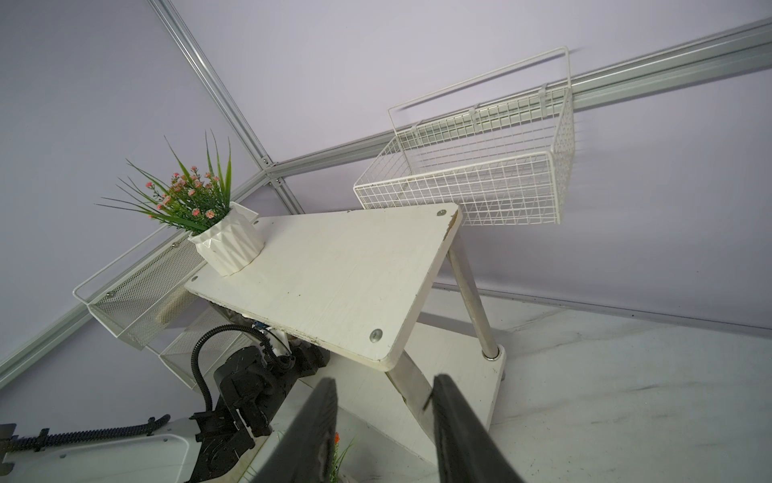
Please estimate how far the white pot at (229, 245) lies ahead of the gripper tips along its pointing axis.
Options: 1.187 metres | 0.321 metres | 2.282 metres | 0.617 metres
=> 0.321 metres
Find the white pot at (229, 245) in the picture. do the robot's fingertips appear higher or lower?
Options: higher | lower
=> lower
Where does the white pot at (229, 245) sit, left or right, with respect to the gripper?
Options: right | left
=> left
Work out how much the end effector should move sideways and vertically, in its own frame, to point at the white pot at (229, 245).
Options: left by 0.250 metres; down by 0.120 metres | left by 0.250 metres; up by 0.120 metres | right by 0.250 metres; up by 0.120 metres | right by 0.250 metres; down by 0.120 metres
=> left by 0.250 metres; down by 0.120 metres
